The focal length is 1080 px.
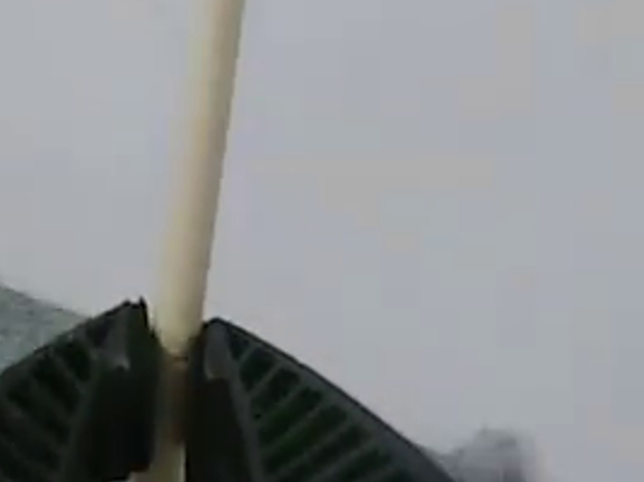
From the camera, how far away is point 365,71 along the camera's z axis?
43.0 centimetres

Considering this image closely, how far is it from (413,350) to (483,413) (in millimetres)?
38

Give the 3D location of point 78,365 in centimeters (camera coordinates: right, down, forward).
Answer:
(-2.6, 1.3, 11.5)

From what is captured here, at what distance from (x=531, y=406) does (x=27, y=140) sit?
268 mm

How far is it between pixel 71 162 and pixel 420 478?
0.449 m

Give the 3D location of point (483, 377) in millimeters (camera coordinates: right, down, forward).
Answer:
(66, 56, 465)

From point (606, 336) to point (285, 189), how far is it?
142 mm

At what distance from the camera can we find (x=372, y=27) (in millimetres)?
419

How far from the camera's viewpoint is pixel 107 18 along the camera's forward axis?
0.477m

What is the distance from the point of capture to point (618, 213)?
16.07 inches

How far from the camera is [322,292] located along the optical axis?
19.13 inches

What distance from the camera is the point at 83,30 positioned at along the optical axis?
0.486m

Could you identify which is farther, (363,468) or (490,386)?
(490,386)

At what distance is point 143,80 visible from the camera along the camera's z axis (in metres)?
0.482

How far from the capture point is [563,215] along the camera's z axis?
0.418 meters

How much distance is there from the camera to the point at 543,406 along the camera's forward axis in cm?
45.8

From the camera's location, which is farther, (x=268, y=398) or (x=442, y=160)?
(x=442, y=160)

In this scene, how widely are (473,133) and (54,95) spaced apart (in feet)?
0.686

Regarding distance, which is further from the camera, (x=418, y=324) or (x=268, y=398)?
(x=418, y=324)

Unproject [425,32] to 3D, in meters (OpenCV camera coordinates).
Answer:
(0.040, -0.079, 0.411)
